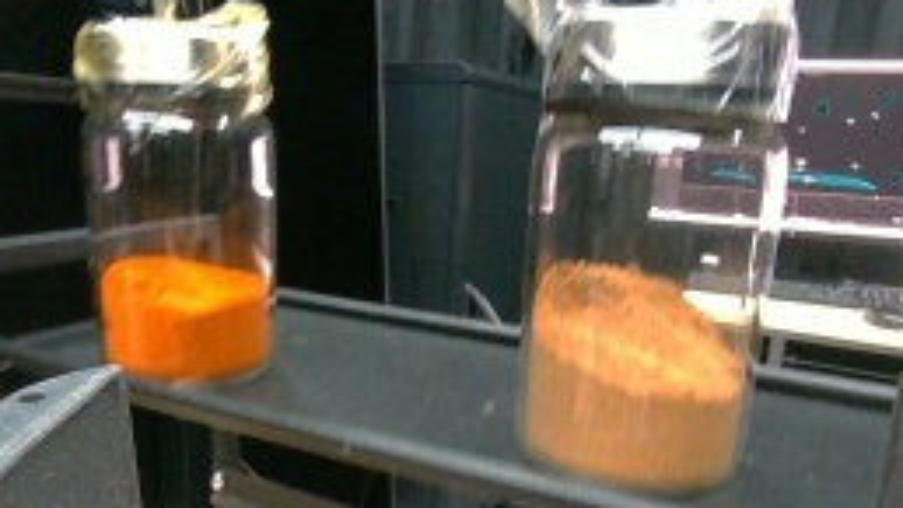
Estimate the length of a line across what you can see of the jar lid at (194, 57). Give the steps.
True span ~ 5.3 cm
Endpoints: (75, 57), (267, 57)
Span in pixels = 267 - 75 = 192 px
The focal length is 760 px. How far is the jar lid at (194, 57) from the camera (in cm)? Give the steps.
Depth = focal length * true span / span in pixels = 760 * 5.3 / 192 = 21.0 cm
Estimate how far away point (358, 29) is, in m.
1.292
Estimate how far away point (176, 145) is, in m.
0.216
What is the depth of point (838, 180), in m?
1.683
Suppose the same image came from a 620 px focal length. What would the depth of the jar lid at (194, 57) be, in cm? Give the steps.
Depth = focal length * true span / span in pixels = 620 * 5.3 / 192 = 17.1 cm
